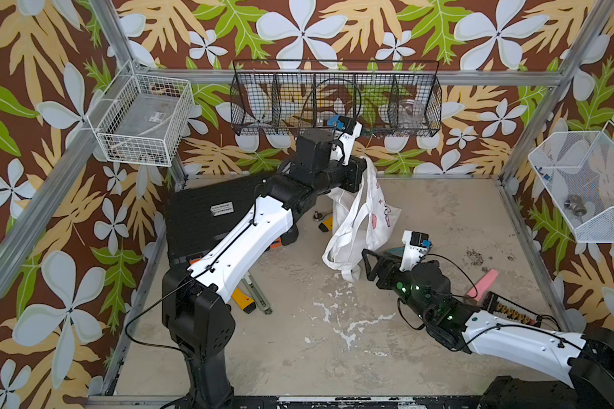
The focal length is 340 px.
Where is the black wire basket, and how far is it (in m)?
(379, 98), 0.993 m
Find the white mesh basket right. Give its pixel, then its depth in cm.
(601, 184), 82.9 cm
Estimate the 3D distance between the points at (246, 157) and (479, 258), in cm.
83.8
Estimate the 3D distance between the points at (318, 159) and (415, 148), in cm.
67.3
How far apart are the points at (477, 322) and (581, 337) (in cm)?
15.4
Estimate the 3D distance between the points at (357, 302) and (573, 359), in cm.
54.1
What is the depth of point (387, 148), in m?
1.18
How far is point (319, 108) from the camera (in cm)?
101.3
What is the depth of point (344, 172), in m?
0.69
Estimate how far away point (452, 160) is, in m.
1.22
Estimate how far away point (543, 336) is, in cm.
50.7
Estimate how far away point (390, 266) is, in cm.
72.1
